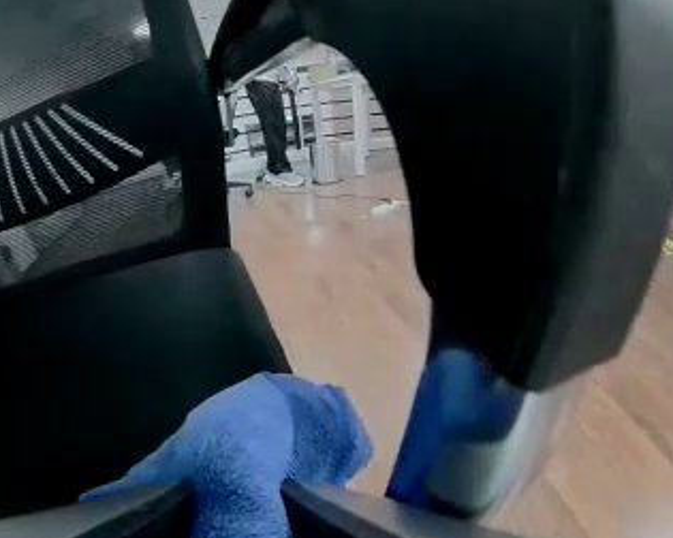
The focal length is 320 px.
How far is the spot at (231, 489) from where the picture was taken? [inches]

about 3.0 inches

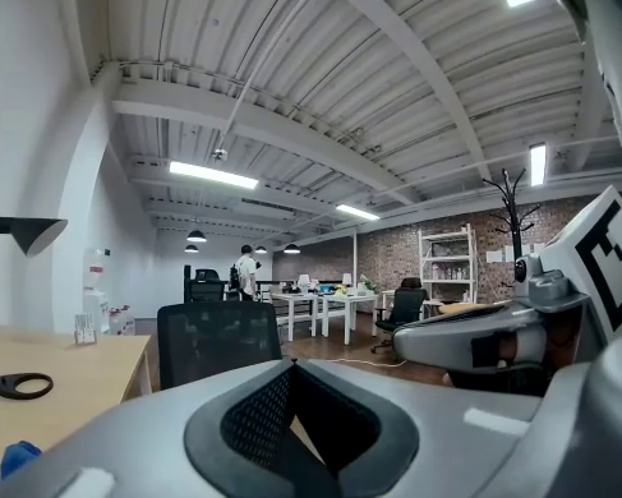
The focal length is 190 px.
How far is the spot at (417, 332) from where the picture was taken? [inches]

about 4.5 inches

